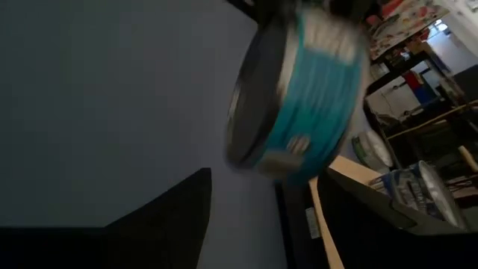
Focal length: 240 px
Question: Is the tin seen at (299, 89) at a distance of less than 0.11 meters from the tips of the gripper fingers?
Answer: Yes.

